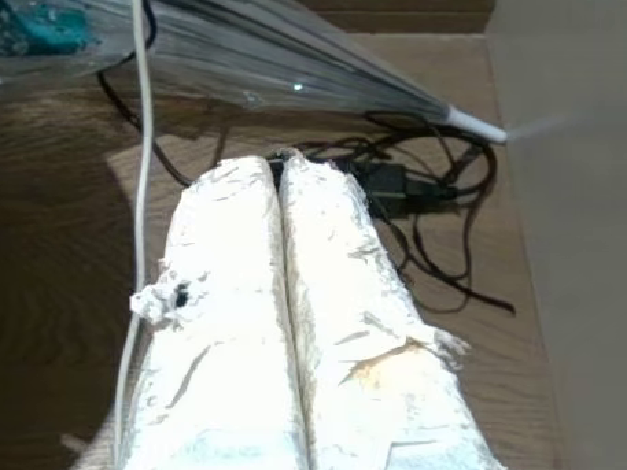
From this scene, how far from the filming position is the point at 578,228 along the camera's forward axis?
670 mm

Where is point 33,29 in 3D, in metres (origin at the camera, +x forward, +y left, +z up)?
(0.746, 0.247, 0.181)

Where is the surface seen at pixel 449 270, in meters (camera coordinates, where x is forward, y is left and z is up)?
(0.758, -0.110, -0.030)

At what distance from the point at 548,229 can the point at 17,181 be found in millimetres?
490

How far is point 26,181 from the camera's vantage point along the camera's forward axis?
2.747ft

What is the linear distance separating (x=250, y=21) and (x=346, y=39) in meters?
0.090

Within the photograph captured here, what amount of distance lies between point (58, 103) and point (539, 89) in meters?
0.473

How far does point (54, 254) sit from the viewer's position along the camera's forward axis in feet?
2.634

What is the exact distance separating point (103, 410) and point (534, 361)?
1.170 feet

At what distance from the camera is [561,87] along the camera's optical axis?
2.330 feet

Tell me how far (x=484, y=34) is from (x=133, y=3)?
0.351m

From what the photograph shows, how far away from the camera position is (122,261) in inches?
31.91

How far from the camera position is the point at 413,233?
773 millimetres

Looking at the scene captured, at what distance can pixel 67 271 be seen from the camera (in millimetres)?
795

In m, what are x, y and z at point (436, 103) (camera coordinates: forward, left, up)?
(0.818, -0.108, 0.119)

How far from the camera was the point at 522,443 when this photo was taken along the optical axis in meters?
0.687

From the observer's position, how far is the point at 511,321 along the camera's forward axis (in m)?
0.737

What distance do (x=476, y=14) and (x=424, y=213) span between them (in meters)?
0.222
